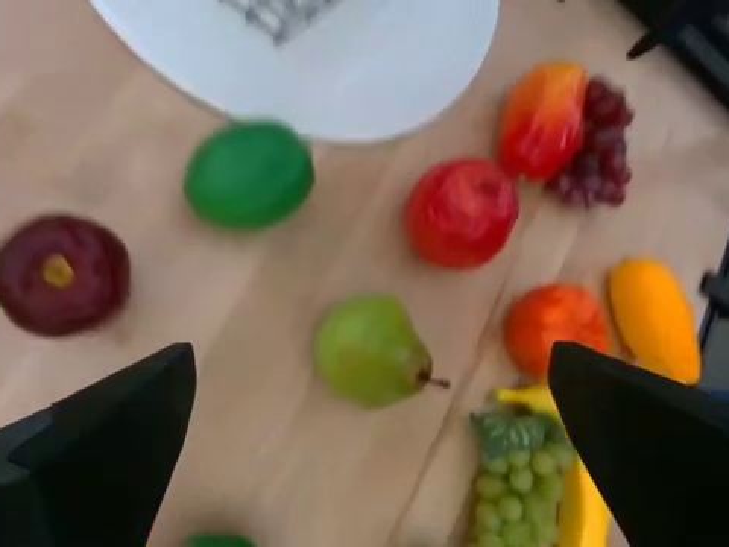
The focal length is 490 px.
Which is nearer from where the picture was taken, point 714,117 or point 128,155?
point 128,155

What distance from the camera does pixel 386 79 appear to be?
40.1 centimetres

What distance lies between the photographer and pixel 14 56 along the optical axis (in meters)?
0.291

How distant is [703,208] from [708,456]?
583 millimetres

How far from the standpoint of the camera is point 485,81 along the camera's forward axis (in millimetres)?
446

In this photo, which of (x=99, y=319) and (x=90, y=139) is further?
(x=90, y=139)

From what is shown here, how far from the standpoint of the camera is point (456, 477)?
39.2 cm

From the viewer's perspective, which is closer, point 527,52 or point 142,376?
point 142,376

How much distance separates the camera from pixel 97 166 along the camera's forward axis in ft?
1.004

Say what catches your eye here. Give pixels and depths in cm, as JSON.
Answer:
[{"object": "dark red apple", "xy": [59, 274], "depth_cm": 22.5}]

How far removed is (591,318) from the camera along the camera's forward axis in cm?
38.8

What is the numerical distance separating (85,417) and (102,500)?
0.042ft

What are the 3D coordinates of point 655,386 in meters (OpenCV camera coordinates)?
(0.046, 0.018, 0.082)

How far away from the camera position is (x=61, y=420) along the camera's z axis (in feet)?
0.213

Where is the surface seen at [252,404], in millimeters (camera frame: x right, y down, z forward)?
(-77, 90, 332)

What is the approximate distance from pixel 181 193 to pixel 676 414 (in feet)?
1.028

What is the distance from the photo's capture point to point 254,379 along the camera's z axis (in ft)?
1.097

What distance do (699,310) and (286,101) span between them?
0.468 meters
